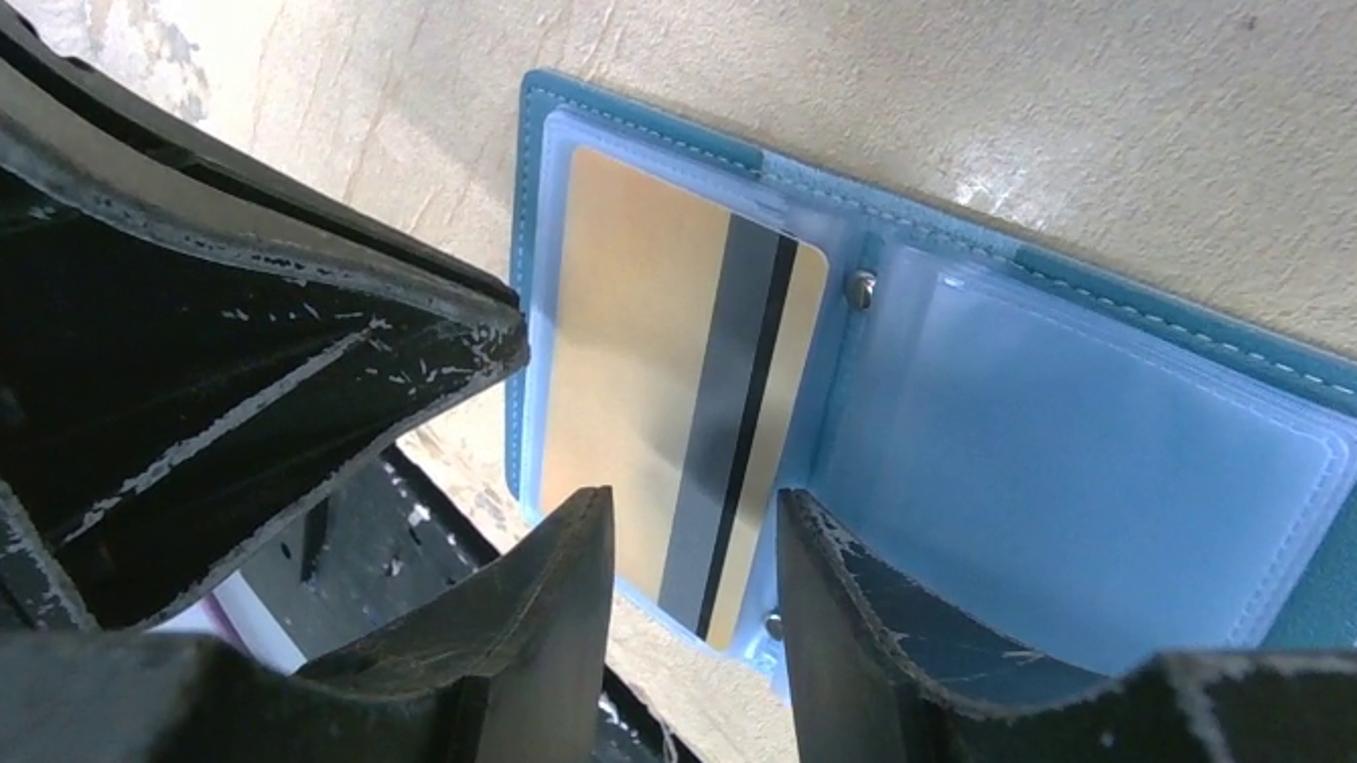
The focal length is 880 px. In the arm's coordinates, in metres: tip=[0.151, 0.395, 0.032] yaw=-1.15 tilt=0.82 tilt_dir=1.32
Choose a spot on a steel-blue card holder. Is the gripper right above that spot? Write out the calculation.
Steel-blue card holder: at (1149, 479)
Where the gripper would land: (743, 483)
Gap right in the picture ≈ 0.065 m
Gap up in the picture ≈ 0.019 m
Picture right, in the arm's axes = (cos(yaw), sin(yaw)) = (cos(-1.15), sin(-1.15)) = (0.408, -0.913)
Picture up, in the arm's axes = (-sin(yaw), cos(yaw)) = (0.913, 0.408)
Move = gap right × picture right + gap up × picture up = 0.065 × (0.408, -0.913) + 0.019 × (0.913, 0.408) = (0.044, -0.052) m
New position = tip + move = (0.151, 0.395) + (0.044, -0.052) = (0.195, 0.343) m
Distance to move = √(0.044² + (-0.052)²) = 0.068 m
Lined up (within 0.02 m)? 0.068 ≥ 0.02, so no
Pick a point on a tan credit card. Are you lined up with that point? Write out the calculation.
Tan credit card: at (688, 285)
Where the gripper would land: (743, 483)
Gap right in the picture ≈ -0.012 m
Gap up in the picture ≈ 0.035 m
Picture right, in the arm's axes = (cos(yaw), sin(yaw)) = (cos(-1.15), sin(-1.15)) = (0.408, -0.913)
Picture up, in the arm's axes = (-sin(yaw), cos(yaw)) = (0.913, 0.408)
Move = gap right × picture right + gap up × picture up = -0.012 × (0.408, -0.913) + 0.035 × (0.913, 0.408) = (0.027, 0.025) m
New position = tip + move = (0.151, 0.395) + (0.027, 0.025) = (0.178, 0.420) m
Distance to move = √(0.027² + 0.025²) = 0.037 m
Lined up (within 0.02 m)? 0.037 ≥ 0.02, so no
